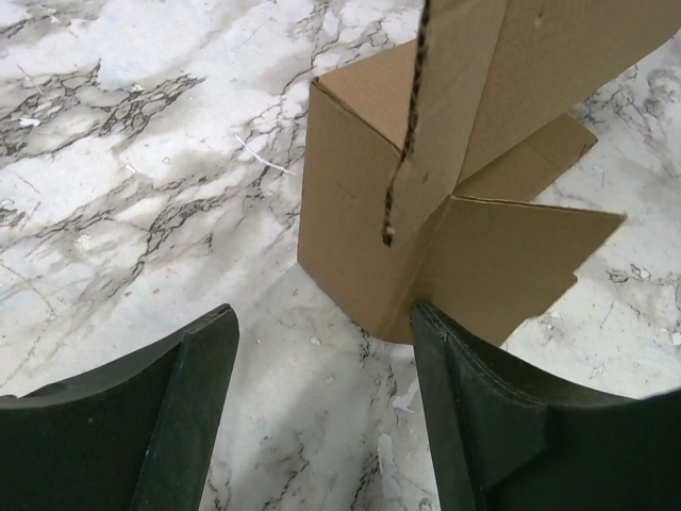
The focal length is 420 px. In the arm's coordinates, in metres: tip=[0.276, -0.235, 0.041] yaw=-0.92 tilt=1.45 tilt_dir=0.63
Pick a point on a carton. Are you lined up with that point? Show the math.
Carton: pixel (500, 260)
Spot straight below the gripper: (313, 346)
Error right in the picture: about 0.055 m
Error up in the picture: about 0.010 m
Picture right, in the arm's axes = (cos(yaw), sin(yaw)) = (cos(-0.92), sin(-0.92)) = (0.606, -0.796)
Picture up, in the arm's axes = (-sin(yaw), cos(yaw)) = (0.796, 0.606)
Move = error right * picture right + error up * picture up = 0.055 * (0.606, -0.796) + 0.010 * (0.796, 0.606) = (0.041, -0.038) m
New position = tip + move = (0.276, -0.235) + (0.041, -0.038) = (0.317, -0.273) m
Distance to move = sqrt(0.041^2 + (-0.038)^2) = 0.056 m
Lined up (within 0.02 m)? 0.056 >= 0.02, so no
